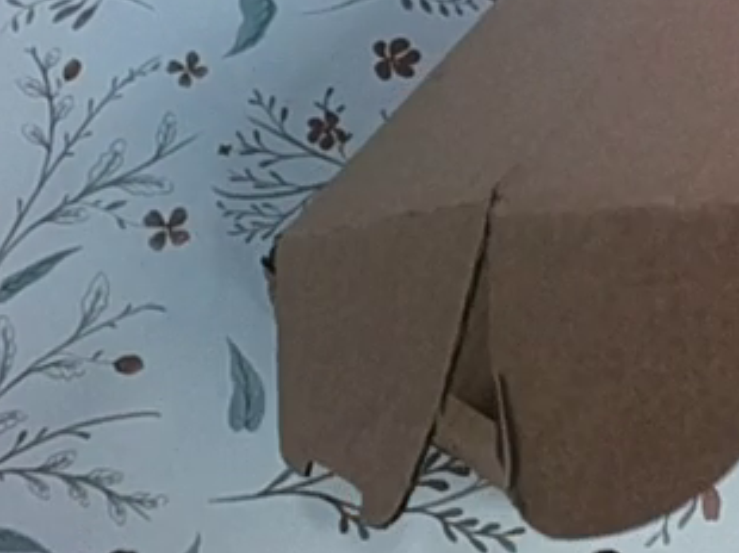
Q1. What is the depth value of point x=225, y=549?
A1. 21.1 centimetres

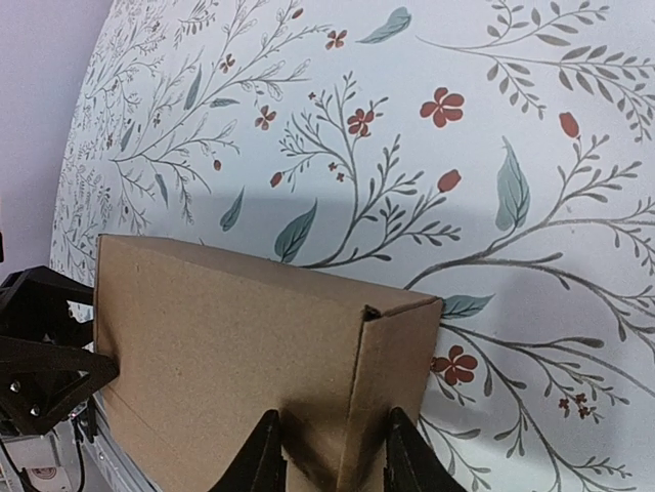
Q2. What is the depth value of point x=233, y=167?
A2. 18.4 centimetres

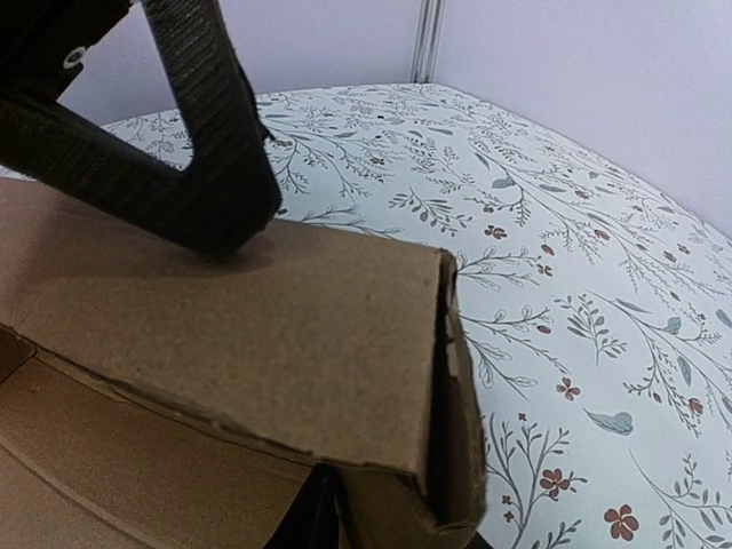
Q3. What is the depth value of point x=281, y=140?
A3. 35.4 centimetres

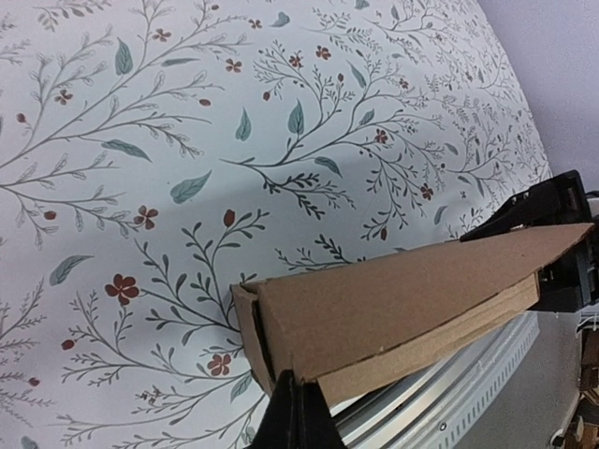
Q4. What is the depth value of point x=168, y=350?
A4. 17.4 centimetres

